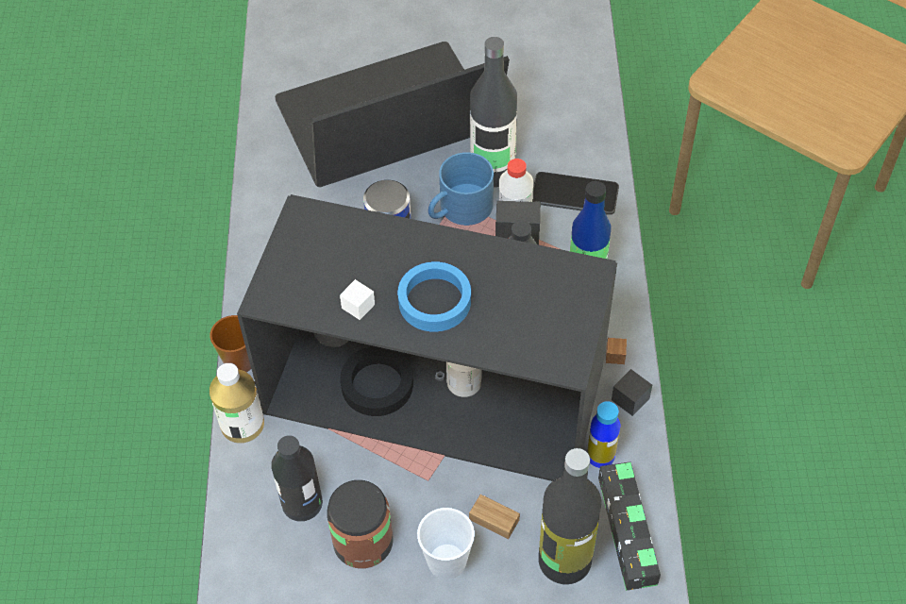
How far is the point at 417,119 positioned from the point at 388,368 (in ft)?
1.411

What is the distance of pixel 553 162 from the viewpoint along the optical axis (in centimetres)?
234.5

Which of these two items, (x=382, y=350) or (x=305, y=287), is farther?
(x=382, y=350)

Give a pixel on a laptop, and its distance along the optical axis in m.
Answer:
(381, 118), 2.198 m

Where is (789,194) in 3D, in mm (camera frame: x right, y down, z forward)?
(862, -274, 3487)

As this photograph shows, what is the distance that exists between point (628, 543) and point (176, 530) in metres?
1.387

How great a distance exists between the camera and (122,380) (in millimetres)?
3203

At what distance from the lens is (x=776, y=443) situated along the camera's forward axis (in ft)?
10.109

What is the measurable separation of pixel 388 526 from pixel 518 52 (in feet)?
3.311

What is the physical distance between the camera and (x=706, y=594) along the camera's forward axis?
2880 mm

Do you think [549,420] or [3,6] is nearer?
[549,420]

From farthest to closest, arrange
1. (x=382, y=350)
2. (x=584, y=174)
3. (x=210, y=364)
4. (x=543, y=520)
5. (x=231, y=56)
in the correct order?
(x=231, y=56), (x=210, y=364), (x=584, y=174), (x=382, y=350), (x=543, y=520)

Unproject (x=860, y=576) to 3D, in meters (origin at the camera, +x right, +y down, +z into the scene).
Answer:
(0.867, 0.583, 2.897)

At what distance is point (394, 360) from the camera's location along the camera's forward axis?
2.087 metres

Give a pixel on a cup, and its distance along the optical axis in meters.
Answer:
(445, 542), 1.936 meters

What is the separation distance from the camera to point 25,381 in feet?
10.518

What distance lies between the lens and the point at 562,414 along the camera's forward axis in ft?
6.746

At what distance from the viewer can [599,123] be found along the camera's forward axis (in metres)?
2.395

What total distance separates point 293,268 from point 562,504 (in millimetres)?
495
